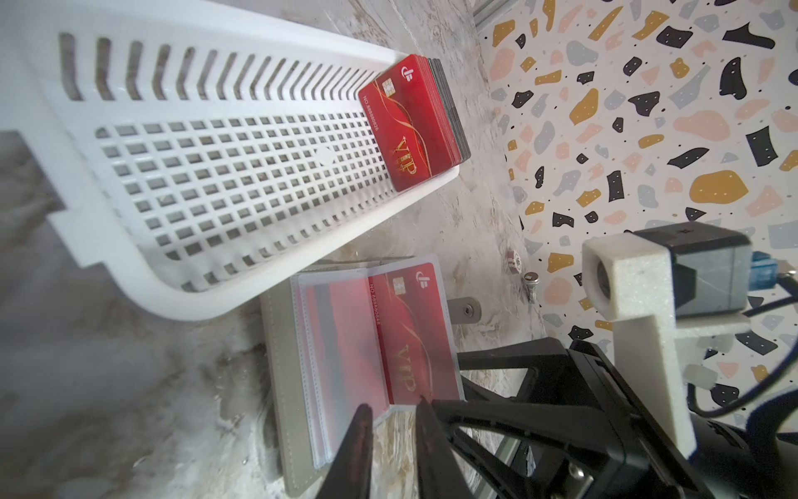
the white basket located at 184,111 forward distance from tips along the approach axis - 9 centimeters
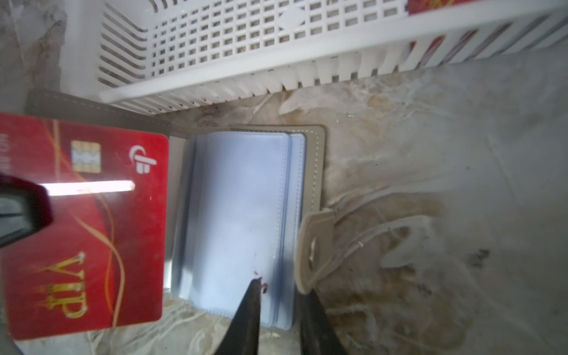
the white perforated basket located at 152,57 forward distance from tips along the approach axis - 12 centimeters
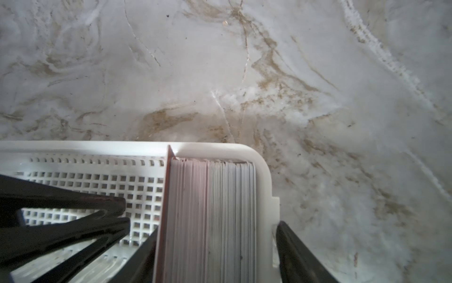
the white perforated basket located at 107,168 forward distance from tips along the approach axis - 6 centimeters
